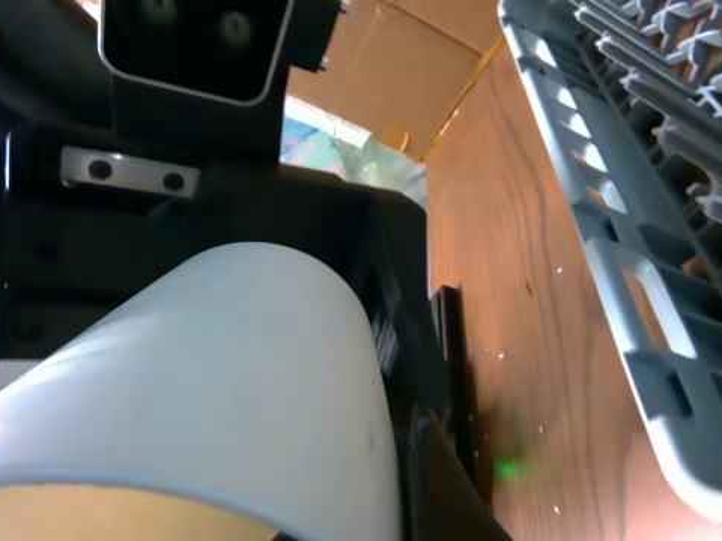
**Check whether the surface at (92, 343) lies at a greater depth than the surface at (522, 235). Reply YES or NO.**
NO

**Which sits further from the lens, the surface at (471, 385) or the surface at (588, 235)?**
the surface at (471, 385)

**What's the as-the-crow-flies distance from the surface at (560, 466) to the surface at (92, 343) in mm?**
approx. 339 mm

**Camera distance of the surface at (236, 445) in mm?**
approx. 63 mm

